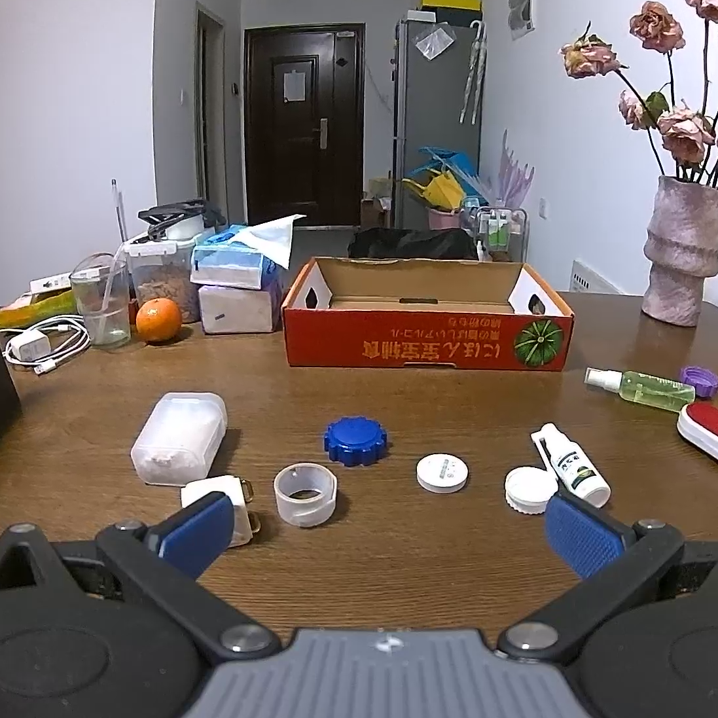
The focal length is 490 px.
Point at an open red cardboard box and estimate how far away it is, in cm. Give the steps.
Position in the image: (427, 325)
Endpoints: (281, 311), (574, 317)
Size in pixels = sqrt((574 - 281)^2 + (317 - 311)^2) = 293 px
Actual size ≈ 32.1 cm
Distance from the camera = focal length * actual size / size in pixels = 490 * 32.1 / 293 = 53.7 cm
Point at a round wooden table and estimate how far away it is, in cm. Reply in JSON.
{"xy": [433, 391], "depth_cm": 50.8}
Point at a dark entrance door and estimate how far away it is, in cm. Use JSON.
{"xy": [302, 129], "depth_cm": 426.8}
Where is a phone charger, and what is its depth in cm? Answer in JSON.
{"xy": [37, 348], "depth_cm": 54.0}
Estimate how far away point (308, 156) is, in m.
4.40
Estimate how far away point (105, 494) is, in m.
0.34
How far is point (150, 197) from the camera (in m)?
2.45
